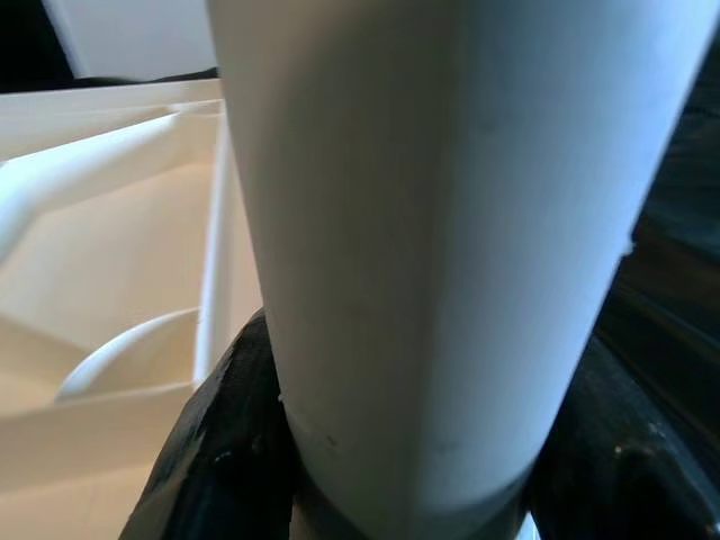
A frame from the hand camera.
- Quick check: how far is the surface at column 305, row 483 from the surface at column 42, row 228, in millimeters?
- About 260 millimeters, straight-line.
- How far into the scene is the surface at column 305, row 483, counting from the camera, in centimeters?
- 6.4 centimeters from the camera.
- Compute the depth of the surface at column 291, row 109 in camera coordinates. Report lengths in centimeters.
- Looks like 4.9 centimeters.
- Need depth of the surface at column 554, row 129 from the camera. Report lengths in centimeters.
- Maybe 4.5 centimeters.
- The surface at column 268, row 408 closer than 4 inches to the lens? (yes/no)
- yes
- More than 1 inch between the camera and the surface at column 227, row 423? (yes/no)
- yes
